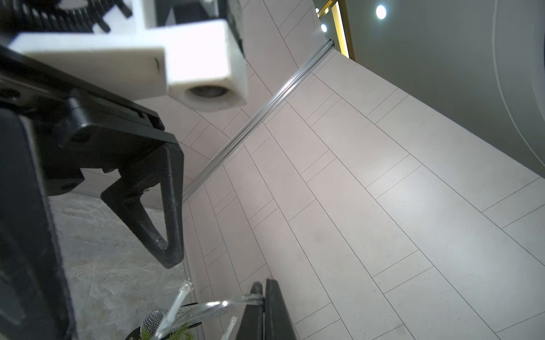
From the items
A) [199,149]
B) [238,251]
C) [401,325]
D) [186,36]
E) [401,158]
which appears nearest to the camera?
[186,36]

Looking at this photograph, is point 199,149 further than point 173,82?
Yes

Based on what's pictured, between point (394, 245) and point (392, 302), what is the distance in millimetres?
117

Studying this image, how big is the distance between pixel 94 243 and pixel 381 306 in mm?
818

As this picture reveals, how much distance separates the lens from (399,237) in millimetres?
450

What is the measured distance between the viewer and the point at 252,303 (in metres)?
0.076

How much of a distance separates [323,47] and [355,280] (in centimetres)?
71.8

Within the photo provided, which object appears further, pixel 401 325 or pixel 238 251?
pixel 238 251

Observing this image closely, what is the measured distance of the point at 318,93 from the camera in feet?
2.219

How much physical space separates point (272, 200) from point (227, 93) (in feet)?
1.956

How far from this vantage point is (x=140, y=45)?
72 mm

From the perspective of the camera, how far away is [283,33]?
0.623 meters

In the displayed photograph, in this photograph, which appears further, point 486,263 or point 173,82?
point 486,263

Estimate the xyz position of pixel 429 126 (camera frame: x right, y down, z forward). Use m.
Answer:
(0.408, -0.123, 0.469)

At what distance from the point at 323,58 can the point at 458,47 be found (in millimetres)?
1385

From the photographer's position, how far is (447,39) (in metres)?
1.358

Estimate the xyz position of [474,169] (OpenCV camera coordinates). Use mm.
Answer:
(451, -22, 407)

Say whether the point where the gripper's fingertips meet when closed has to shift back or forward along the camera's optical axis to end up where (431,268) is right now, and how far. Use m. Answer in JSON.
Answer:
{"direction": "forward", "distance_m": 0.313}

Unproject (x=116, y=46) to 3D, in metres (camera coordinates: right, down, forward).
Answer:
(-0.057, -0.048, 0.073)

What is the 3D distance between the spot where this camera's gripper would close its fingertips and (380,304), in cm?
49.0

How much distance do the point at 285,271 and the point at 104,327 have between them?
49.5cm

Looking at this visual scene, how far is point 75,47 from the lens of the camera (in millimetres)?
74

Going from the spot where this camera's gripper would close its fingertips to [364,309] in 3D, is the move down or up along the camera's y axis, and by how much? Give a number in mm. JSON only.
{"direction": "down", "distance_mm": 238}

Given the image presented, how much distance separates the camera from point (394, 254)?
0.448 meters

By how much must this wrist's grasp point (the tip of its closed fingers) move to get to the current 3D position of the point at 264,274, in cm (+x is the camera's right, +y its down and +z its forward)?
(0.1, 23.3, 51.8)

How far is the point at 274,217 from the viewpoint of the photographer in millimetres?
648

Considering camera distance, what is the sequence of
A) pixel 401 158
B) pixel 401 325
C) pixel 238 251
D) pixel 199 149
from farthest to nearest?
pixel 199 149 > pixel 238 251 > pixel 401 158 > pixel 401 325
